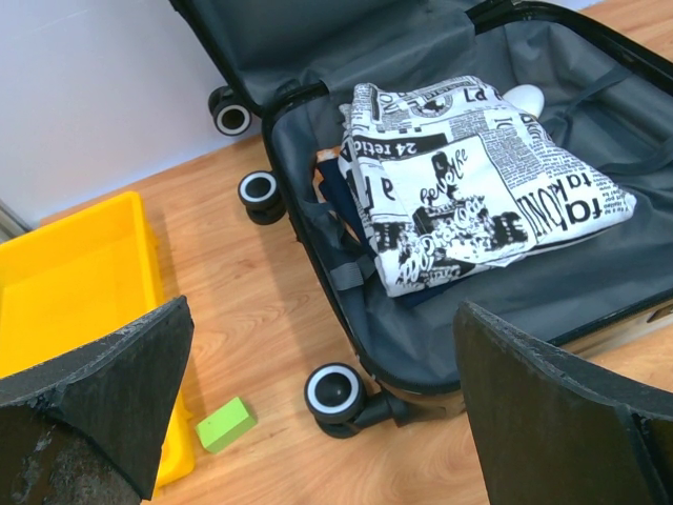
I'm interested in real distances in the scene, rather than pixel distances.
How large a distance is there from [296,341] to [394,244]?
0.532 ft

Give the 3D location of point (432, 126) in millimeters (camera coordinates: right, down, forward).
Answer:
(105, -138, 501)

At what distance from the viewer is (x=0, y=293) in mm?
597

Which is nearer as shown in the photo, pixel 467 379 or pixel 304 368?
pixel 467 379

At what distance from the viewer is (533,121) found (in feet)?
1.566

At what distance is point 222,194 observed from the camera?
64.7 centimetres

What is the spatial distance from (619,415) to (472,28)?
23.77 inches

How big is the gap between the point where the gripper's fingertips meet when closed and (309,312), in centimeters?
36.2

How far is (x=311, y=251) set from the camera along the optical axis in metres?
0.408

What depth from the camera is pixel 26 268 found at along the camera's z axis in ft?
1.974

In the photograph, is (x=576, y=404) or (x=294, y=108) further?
(x=294, y=108)

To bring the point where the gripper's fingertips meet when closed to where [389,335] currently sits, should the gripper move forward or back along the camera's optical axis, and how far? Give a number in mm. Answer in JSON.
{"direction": "forward", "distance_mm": 282}

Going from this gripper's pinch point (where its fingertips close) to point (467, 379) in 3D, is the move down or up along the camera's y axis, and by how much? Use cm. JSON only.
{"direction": "down", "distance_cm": 1.9}

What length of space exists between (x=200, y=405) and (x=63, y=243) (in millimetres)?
312

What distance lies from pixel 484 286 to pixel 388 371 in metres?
0.166

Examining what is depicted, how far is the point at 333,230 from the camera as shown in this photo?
20.09 inches

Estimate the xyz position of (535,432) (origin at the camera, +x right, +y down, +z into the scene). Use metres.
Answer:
(0.041, 0.037, 0.093)

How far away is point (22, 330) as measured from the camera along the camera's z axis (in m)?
0.561

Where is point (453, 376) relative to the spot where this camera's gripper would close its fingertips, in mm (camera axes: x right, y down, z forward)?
(110, 93, 261)

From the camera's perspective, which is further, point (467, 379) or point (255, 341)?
point (255, 341)

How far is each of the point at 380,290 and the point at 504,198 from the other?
144 mm

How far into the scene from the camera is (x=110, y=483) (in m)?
0.091

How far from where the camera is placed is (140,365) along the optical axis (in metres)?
0.106

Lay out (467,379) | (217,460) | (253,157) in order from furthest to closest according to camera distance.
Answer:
(253,157)
(217,460)
(467,379)

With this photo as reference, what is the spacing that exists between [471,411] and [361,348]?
0.735 ft

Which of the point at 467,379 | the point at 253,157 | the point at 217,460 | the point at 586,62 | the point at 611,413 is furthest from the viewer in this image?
the point at 253,157

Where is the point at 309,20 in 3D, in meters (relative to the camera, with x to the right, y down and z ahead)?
(-0.032, -0.271, 0.531)
